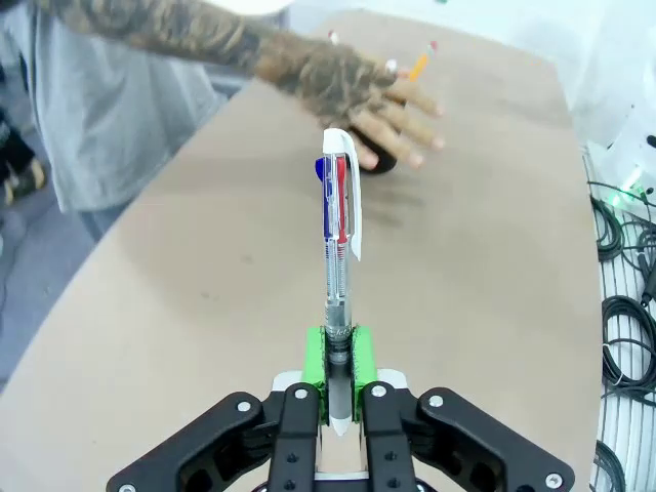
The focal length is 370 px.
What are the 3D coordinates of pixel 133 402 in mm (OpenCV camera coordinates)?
(-180, 140, 293)

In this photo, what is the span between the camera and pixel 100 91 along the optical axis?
1.424 ft

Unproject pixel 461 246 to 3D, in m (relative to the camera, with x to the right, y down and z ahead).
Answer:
(0.149, -0.005, 0.396)

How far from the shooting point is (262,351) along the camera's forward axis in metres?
0.328

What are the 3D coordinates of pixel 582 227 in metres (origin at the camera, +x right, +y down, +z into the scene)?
(0.342, -0.032, 0.415)

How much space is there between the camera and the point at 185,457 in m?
0.075

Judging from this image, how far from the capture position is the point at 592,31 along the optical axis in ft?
3.892

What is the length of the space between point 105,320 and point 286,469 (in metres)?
0.352

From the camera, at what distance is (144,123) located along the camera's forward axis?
20.33 inches

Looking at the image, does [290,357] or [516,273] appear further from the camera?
[516,273]

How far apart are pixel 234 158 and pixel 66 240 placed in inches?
63.13

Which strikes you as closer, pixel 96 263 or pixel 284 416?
pixel 284 416

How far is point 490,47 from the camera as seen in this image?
75.0 centimetres

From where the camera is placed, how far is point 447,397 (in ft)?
0.314

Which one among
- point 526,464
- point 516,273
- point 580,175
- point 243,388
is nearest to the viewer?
point 526,464

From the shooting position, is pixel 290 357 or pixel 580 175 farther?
pixel 580 175

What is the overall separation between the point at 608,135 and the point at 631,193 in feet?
4.230

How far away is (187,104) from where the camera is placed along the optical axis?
22.37 inches

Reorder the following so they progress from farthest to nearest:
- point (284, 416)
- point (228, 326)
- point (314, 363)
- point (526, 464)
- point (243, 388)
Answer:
point (228, 326) → point (243, 388) → point (314, 363) → point (284, 416) → point (526, 464)

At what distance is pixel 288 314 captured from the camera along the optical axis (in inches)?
13.77

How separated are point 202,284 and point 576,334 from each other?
1.314ft

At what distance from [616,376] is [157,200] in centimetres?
70.2

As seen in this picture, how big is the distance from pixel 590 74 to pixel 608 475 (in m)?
1.796
